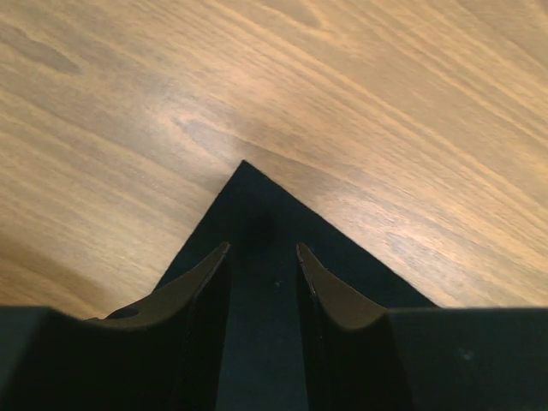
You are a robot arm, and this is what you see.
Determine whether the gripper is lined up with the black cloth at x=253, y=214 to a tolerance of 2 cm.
yes

